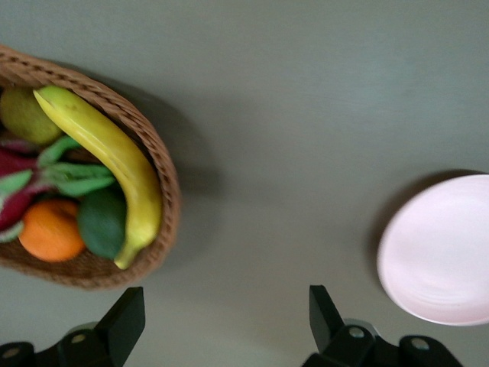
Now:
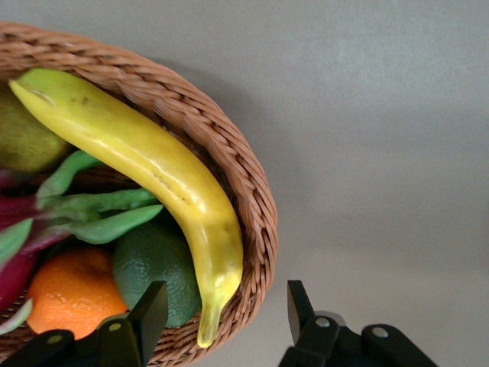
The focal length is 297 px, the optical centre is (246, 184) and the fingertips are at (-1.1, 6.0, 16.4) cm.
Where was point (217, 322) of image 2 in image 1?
[134, 256]
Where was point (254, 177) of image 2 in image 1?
[166, 169]
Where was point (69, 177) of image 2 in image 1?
[60, 151]
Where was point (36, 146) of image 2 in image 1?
[43, 129]
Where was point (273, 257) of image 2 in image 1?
[174, 221]
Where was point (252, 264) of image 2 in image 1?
[162, 225]
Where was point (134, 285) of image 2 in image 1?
[87, 225]
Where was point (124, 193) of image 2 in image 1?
[92, 166]
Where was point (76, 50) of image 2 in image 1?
[73, 80]
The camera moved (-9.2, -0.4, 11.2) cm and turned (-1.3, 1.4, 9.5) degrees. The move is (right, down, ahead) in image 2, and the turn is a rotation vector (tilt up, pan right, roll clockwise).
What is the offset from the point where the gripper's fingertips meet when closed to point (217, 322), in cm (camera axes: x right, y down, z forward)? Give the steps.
In image 1: (134, 256)
Lens distortion: small
Without the rotation = (134, 256) rotated by (1.3, -1.4, -9.5) degrees = (139, 268)
Shift in x = 139 − 217 = -78 px
Pixels from centre = 139 − 246 = -107 px
Depth = (focal length × move right − pixels from centre × move ahead) ÷ shift = (297 × (-9.2) − (-107) × 11.2) ÷ (-78) = (-2732.4 − (-1198.4)) ÷ (-78) = -1534 ÷ (-78) = 19.7 cm
Right of the camera = (x − centre x) × depth ÷ focal length = (217 − 246) × 19.7 ÷ 297 = -1.9 cm
Down from the camera = (y − centre y) × depth ÷ focal length = (322 − 184) × 19.7 ÷ 297 = 9.2 cm
Offset = (right, down, depth) − fingertips = (-1.9, 9.2, 19.7) − (-1.1, 6.0, 16.4) = (-0.8, 3.2, 3.3) cm
Is that point where the fingertips would close? no
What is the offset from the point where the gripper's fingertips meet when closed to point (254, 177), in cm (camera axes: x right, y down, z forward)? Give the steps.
In image 1: (166, 169)
Lens distortion: small
Without the rotation = (166, 169) rotated by (1.3, -1.4, -9.5) degrees = (156, 176)
Shift in x = 156 − 254 = -98 px
Pixels from centre = 156 − 246 = -90 px
Depth = (focal length × move right − pixels from centre × move ahead) ÷ shift = (297 × (-9.2) − (-90) × 11.2) ÷ (-98) = (-2732.4 − (-1008)) ÷ (-98) = -1724.4 ÷ (-98) = 17.6 cm
Right of the camera = (x − centre x) × depth ÷ focal length = (254 − 246) × 17.6 ÷ 297 = 0.5 cm
Down from the camera = (y − centre y) × depth ÷ focal length = (177 − 184) × 17.6 ÷ 297 = -0.4 cm
Offset = (right, down, depth) − fingertips = (0.5, -0.4, 17.6) − (-1.1, 6.0, 16.4) = (1.6, -6.4, 1.2) cm
Is that point where the fingertips would close? no
